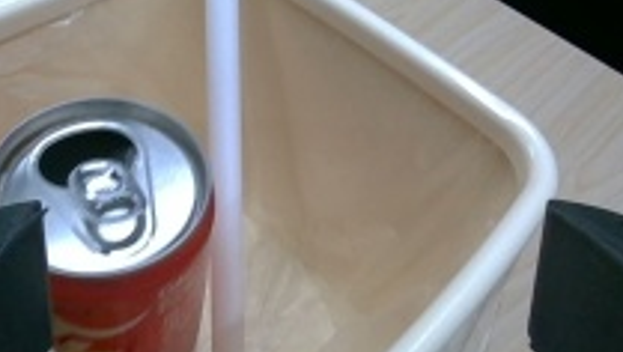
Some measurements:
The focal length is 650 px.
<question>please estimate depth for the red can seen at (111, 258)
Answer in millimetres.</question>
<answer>141mm.</answer>
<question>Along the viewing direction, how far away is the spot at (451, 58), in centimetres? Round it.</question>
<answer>Roughly 46cm.</answer>
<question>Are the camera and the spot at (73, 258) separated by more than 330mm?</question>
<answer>no</answer>
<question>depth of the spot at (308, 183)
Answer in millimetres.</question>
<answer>Approximately 285mm.</answer>
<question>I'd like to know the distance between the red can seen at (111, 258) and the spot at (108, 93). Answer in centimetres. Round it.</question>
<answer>Looks like 12cm.</answer>
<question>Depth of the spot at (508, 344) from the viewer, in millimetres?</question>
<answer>About 328mm.</answer>
